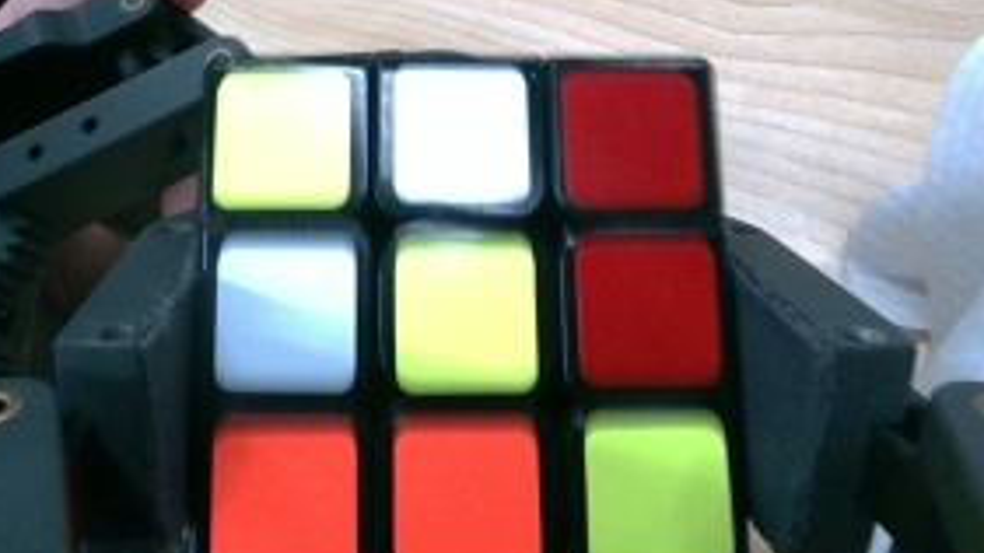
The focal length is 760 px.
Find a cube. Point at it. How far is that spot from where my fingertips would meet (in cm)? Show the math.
Where the fingertips would meet: pixel (443, 257), depth ≈ 11.2 cm
Cube: pixel (467, 320), depth ≈ 8.0 cm
Forward = object depth - fingertip depth = 8.0 - 11.2 = -3.2 cm
Right of the fingertips ≈ 0.0 cm
Down from the fingertips ≈ 0.5 cm
Straight-line distance = √(forward² + right² + down²) = √((-3.2)² + 0.0² + 0.5²) = 3.2 cm
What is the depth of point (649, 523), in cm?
7.7
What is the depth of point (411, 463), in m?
0.077
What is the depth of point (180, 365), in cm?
7.6
